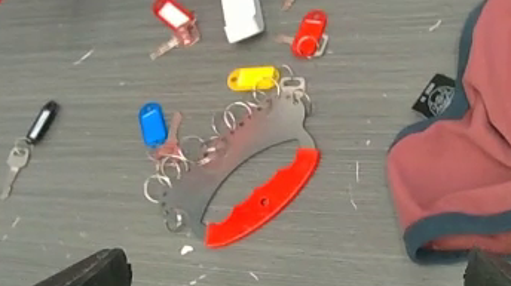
Input: Getting the glossy red wavy-edged grip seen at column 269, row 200 to the small black label means moving it which way on screen, right or left?
Output: Right.
Input: In this photo, which way must the yellow-tagged key seen at column 253, row 76 travel vertically to reach the blue-tagged key seen at column 153, row 126: up or down?
Output: Down.
Input: Right or left: which way would the blue-tagged key seen at column 153, row 126 need to move to be horizontally centred in the frame?
Output: Right.
Input: How should the glossy red wavy-edged grip seen at column 269, row 200 be displaced, using the camera's left/right, up/down and forward/back directions, so that it sits where the yellow-tagged key seen at column 253, row 76 is? Answer in cm.
Output: 1.6 centimetres to the left, then 10.7 centimetres up, then 4.1 centimetres forward.
Input: In image coordinates, must the glossy red wavy-edged grip move up or down to reach the small black label?
Output: Up.
